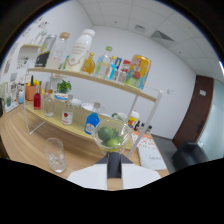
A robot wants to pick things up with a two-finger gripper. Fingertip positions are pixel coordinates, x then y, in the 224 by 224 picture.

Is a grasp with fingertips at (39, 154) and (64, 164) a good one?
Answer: No

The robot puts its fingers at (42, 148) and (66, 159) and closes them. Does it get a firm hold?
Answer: Yes

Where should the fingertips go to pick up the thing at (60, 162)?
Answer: [[42, 152], [67, 150]]

